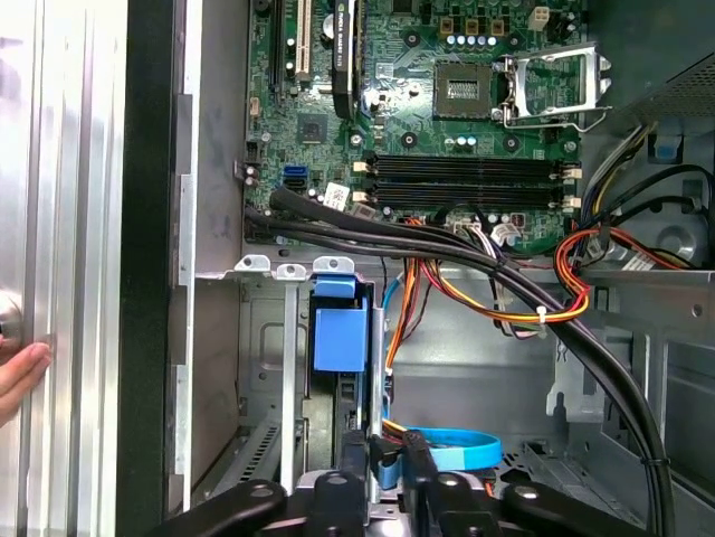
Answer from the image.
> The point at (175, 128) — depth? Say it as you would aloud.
Seventeen centimetres
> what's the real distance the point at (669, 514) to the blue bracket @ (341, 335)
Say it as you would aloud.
Seventeen centimetres
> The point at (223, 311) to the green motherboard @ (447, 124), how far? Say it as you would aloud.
Twenty-one centimetres
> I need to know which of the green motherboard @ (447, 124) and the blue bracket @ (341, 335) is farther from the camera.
The green motherboard
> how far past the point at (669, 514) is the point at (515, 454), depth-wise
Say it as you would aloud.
Thirteen centimetres
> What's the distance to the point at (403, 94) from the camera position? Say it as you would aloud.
Thirty-three centimetres
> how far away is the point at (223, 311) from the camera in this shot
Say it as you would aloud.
Thirty centimetres
